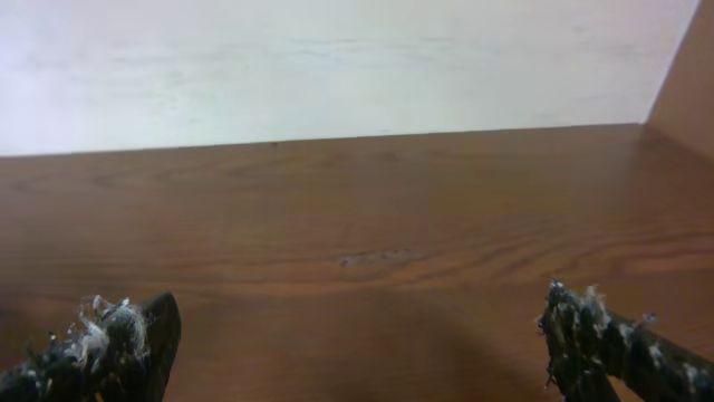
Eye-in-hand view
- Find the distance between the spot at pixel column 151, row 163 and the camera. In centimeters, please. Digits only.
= 56.1
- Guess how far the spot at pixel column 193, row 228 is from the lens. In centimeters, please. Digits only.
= 41.6
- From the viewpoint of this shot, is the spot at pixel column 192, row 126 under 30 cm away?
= No
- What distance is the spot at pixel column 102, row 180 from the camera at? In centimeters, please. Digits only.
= 52.0
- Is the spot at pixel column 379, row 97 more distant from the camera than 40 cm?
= Yes
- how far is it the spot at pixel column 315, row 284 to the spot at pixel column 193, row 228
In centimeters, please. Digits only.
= 17.5
